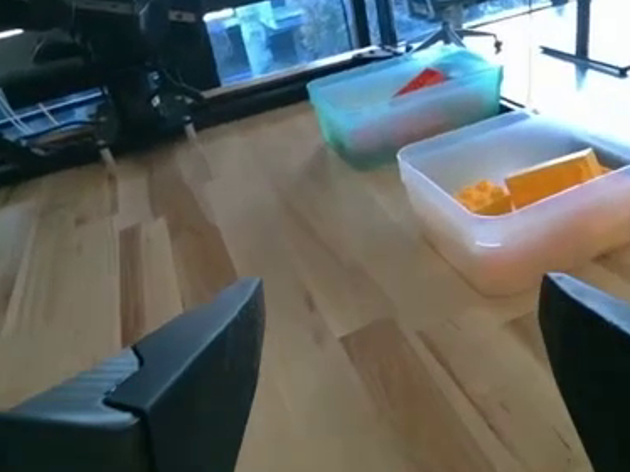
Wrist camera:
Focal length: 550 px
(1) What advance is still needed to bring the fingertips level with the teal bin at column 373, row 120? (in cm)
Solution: The teal bin at column 373, row 120 is 42.2 centimetres ahead.
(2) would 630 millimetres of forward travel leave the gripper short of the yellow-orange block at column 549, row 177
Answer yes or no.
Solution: no
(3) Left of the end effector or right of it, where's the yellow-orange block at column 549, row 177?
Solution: right
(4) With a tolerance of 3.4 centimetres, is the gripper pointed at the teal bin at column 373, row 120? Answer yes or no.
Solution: no
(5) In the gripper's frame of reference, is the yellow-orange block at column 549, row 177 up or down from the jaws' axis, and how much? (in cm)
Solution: It's 6.8 centimetres down in the gripper's frame.
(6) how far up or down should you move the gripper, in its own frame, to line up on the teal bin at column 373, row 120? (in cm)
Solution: Move 5.4 centimetres down.
